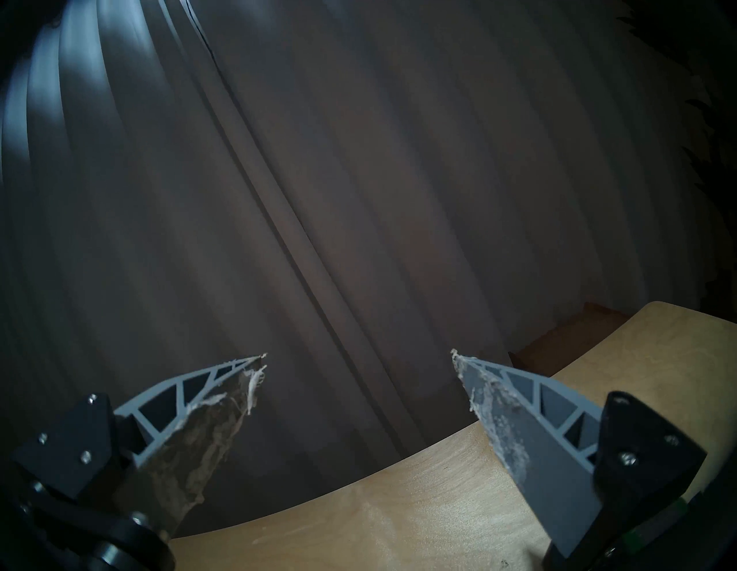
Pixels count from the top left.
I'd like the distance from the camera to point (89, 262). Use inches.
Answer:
I'd estimate 28.7 in.
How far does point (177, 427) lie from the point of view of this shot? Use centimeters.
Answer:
The camera is 6.2 cm from point (177, 427).
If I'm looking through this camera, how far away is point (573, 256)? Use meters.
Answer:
0.942 m.
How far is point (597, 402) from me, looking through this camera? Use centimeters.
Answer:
Looks like 29.6 cm.
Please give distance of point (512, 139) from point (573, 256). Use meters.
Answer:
Close to 0.472 m.
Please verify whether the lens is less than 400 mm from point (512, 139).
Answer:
No
